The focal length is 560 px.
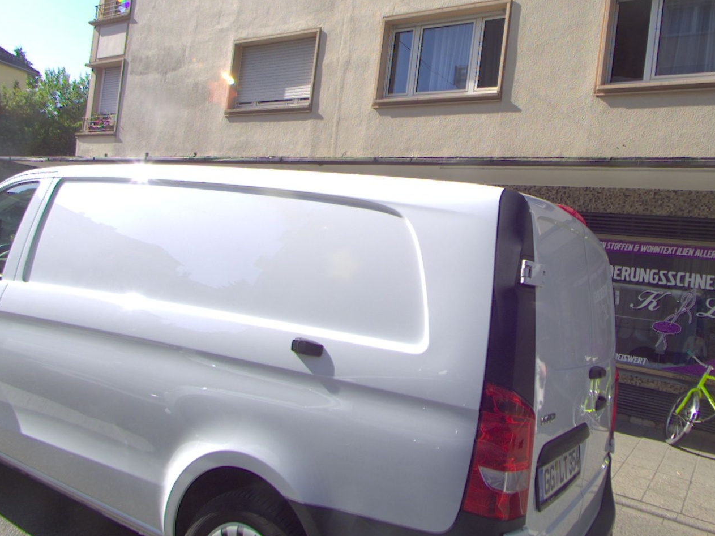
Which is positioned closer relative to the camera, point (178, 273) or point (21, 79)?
point (178, 273)

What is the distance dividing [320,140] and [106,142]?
21.9 ft

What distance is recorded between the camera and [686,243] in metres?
6.41

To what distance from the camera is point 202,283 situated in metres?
2.34

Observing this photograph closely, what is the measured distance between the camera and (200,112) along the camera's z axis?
1215 centimetres

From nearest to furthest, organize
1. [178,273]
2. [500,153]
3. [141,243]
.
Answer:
[178,273] → [141,243] → [500,153]

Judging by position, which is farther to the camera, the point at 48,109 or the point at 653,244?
the point at 48,109

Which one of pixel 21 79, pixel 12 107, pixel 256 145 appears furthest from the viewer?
pixel 21 79

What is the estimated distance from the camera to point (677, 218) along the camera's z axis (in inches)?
261

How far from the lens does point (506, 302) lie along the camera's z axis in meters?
1.64

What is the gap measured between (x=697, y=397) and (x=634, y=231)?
2091 millimetres

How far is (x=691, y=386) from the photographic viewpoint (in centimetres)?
627

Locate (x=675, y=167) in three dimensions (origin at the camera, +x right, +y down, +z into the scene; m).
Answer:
(3.42, -1.04, 5.72)

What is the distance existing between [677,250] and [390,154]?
4621 mm

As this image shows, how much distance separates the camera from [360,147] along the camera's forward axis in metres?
9.59

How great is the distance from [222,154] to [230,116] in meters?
0.76

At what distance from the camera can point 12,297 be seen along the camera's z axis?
302 cm

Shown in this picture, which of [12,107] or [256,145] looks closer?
[256,145]

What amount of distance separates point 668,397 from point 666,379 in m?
0.28

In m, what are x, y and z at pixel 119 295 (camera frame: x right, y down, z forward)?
(-1.06, 0.12, 2.62)

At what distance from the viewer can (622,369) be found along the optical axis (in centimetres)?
246

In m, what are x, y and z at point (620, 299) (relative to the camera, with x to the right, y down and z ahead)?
(1.17, 0.13, 2.39)

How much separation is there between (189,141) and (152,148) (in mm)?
1243
